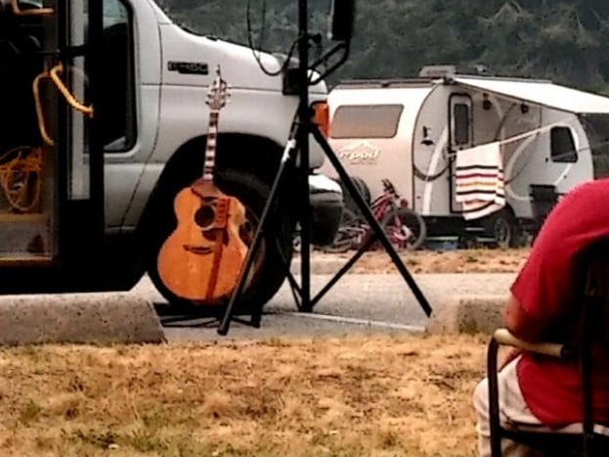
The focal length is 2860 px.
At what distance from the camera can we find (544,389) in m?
6.32

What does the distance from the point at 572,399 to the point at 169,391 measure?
137 inches

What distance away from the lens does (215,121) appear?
13.9 meters

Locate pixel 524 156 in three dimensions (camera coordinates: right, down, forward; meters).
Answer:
(2.85, -0.94, 37.46)

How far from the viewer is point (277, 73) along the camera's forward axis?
1437 centimetres

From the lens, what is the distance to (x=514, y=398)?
21.1 feet

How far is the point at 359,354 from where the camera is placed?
10.6 m

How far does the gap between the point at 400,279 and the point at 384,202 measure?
604 inches

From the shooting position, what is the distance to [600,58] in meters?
51.1

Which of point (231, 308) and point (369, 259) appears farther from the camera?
point (369, 259)

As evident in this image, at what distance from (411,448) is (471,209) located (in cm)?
2711

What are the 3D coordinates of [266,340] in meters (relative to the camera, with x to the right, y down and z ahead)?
(-0.15, 0.45, 11.57)

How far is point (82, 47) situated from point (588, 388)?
290 inches

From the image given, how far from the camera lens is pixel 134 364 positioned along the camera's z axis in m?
10.1

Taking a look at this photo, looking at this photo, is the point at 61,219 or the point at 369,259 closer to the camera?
the point at 61,219

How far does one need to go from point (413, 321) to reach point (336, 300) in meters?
2.06

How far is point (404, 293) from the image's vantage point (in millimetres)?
16716

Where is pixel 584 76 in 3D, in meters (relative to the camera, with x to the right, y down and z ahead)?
(4.94, -2.69, 51.12)

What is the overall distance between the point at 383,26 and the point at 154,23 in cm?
3875

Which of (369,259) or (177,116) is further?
(369,259)

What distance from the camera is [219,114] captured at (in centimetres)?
1401
